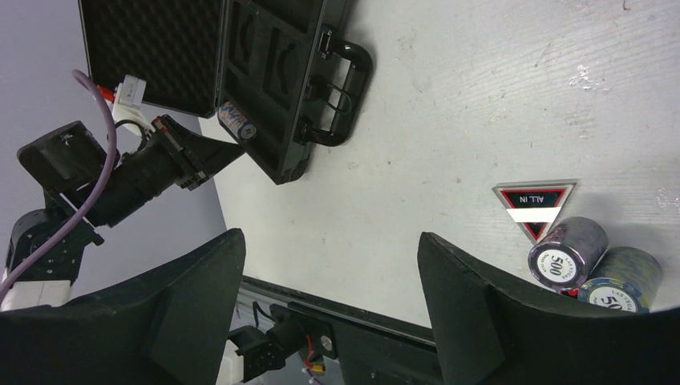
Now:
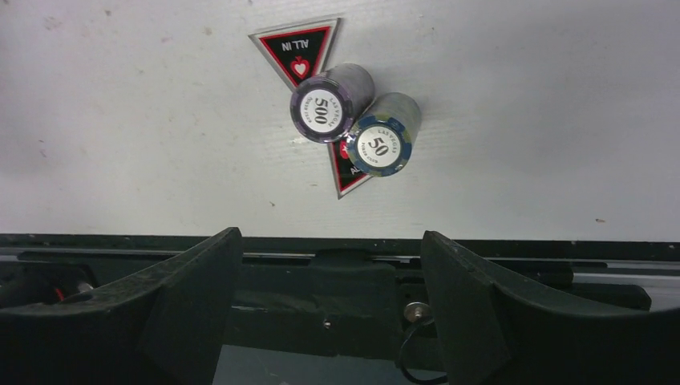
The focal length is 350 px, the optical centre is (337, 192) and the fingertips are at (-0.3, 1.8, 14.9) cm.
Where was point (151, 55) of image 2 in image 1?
[413, 191]
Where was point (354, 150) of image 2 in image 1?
[585, 300]
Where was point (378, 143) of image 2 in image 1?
[611, 300]
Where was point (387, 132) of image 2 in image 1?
[621, 294]
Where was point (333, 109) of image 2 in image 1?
[567, 266]
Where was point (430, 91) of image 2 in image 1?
[673, 252]
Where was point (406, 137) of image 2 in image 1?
[642, 302]
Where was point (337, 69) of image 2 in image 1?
[571, 228]
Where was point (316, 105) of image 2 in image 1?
[552, 260]
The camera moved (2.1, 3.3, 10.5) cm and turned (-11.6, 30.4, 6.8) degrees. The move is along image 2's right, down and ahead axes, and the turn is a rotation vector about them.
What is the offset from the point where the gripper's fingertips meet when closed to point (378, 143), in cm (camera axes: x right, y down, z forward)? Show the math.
In image 1: (611, 300)
Lens distortion: small
Corrected for the turn = (611, 300) rotated by (11.6, -30.4, -6.8) degrees = (385, 195)
Shift in y = 195 − 143 = 52 px
Pixels from centre = 195 − 192 = 3 px
Depth = (focal length × move down − pixels from centre × move ahead) ÷ shift = (350 × 3.3 − 3 × 10.5) ÷ 52 = (1155 − 31.5) ÷ 52 = 1123.5 ÷ 52 = 21.6 cm
Right of the camera = (x − centre x) × depth ÷ focal length = (378 − 337) × 21.6 ÷ 350 = 2.5 cm
Down from the camera = (y − centre y) × depth ÷ focal length = (143 − 192) × 21.6 ÷ 350 = -3.0 cm
Offset = (right, down, depth) − fingertips = (2.5, -3.0, 21.6) − (-0.3, 1.8, 14.9) = (2.8, -4.8, 6.7) cm
If I closed now, would that point be between the fingertips? no
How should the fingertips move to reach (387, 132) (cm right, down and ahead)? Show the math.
In image 1: (621, 294)
Lens distortion: small
Corrected for the turn = (621, 294) rotated by (11.6, -30.4, -6.8) degrees = (390, 189)
Shift in y = 189 − 132 = 57 px
Pixels from centre = 189 − 192 = -3 px
Depth = (focal length × move down − pixels from centre × move ahead) ÷ shift = (350 × 3.3 − (-3) × 10.5) ÷ 57 = (1155 − (-31.5)) ÷ 57 = 1186.5 ÷ 57 = 20.8 cm
Right of the camera = (x − centre x) × depth ÷ focal length = (387 − 337) × 20.8 ÷ 350 = 3.0 cm
Down from the camera = (y − centre y) × depth ÷ focal length = (132 − 192) × 20.8 ÷ 350 = -3.6 cm
Offset = (right, down, depth) − fingertips = (3.0, -3.6, 20.8) − (-0.3, 1.8, 14.9) = (3.3, -5.4, 5.9) cm
If I closed now, would that point be between the fingertips? no
